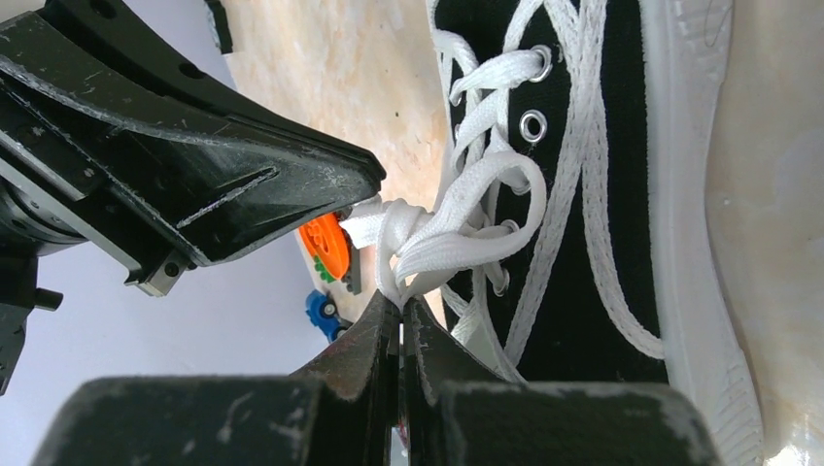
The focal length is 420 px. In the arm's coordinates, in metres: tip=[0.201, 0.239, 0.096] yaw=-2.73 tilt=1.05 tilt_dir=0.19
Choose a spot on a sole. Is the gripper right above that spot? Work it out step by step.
Sole: at (688, 24)
Where the gripper would land: (570, 222)
Offset right in the image ~ 0.032 m
Offset up in the image ~ 0.088 m
Image right, in the arm's axes = (cos(yaw), sin(yaw)) = (cos(-2.73), sin(-2.73)) = (-0.916, -0.400)
Image up, in the arm's axes = (-sin(yaw), cos(yaw)) = (0.400, -0.916)
Move = offset right * image right + offset up * image up = 0.032 * (-0.916, -0.400) + 0.088 * (0.400, -0.916) = (0.006, -0.093) m
Goal = tip + move = (0.201, 0.239) + (0.006, -0.093) = (0.207, 0.146) m
Distance to move = sqrt(0.006**2 + (-0.093)**2) = 0.093 m
Lined up (within 0.02 m)? 0.093 >= 0.02, so no
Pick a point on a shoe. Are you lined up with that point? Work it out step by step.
Shoe: at (582, 82)
Where the gripper would land: (570, 222)
Offset right in the image ~ 0.026 m
Offset up in the image ~ 0.077 m
Image right, in the arm's axes = (cos(yaw), sin(yaw)) = (cos(-2.73), sin(-2.73)) = (-0.916, -0.400)
Image up, in the arm's axes = (-sin(yaw), cos(yaw)) = (0.400, -0.916)
Move = offset right * image right + offset up * image up = 0.026 * (-0.916, -0.400) + 0.077 * (0.400, -0.916) = (0.007, -0.081) m
Goal = tip + move = (0.201, 0.239) + (0.007, -0.081) = (0.208, 0.158) m
Distance to move = sqrt(0.007**2 + (-0.081)**2) = 0.081 m
Lined up (within 0.02 m)? 0.081 >= 0.02, so no
